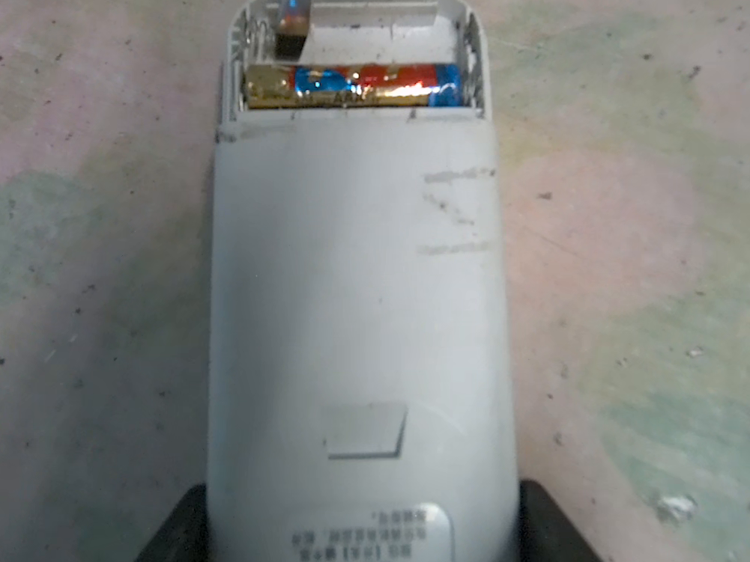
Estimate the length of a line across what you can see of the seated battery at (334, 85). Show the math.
Real size ≈ 4.3 cm
Edges: (243, 86), (461, 84)
Apparent size = √((461 - 243)² + (86 - 84)²) = 218 px
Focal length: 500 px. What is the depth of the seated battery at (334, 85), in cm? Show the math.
Distance from the camera = focal length · real size / apparent size = 500 · 4.3 / 218 = 9.9 cm
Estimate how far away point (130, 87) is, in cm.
13.0
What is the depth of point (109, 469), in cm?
11.7
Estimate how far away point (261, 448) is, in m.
0.08
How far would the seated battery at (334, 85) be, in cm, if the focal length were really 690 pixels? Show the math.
Distance from the camera = focal length · real size / apparent size = 690 · 4.3 / 218 = 13.6 cm
